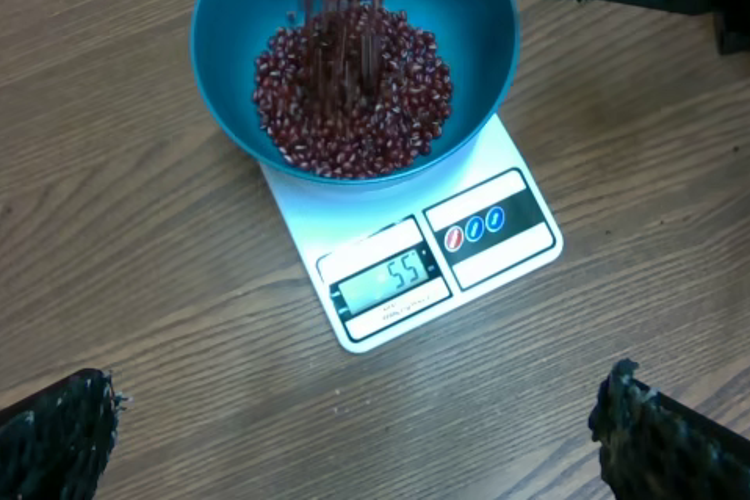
How long is a straight line from the fingertips to the white scale near 414,243 in centimetres?
Answer: 22.2 centimeters.
In the wrist view, how should the gripper be shifted to sit in line with the blue bowl near 459,5 in centimetres?
Answer: Right 5.8 centimeters, then up 5.3 centimeters.
How far forward is the blue bowl near 459,5, measured from the fingertips along where the gripper points in centimetres?
Answer: 25.9 centimeters.
